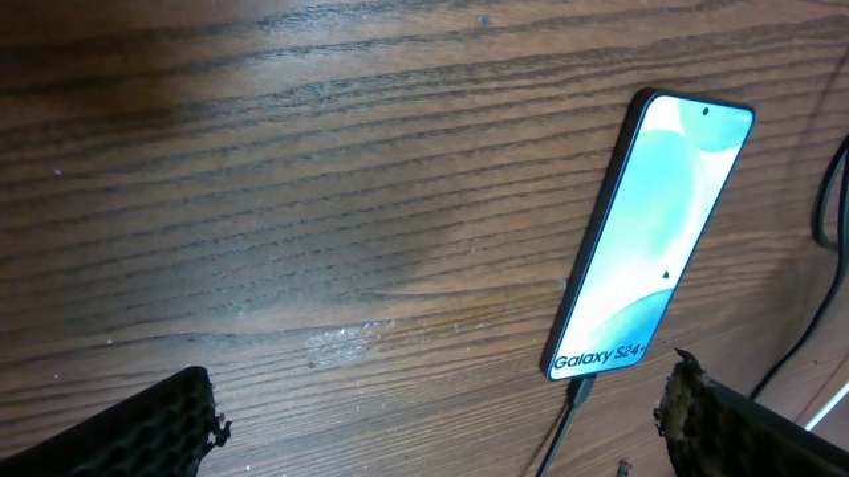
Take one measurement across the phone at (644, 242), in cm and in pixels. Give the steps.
Real size ≈ 15.4 cm
Edge pixels: (596, 373), (697, 98)
Apparent size = sqrt((697 - 596)^2 + (373 - 98)^2) = 293 px
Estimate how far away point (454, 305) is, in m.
0.194
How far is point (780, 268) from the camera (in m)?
0.301
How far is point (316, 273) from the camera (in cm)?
16.0
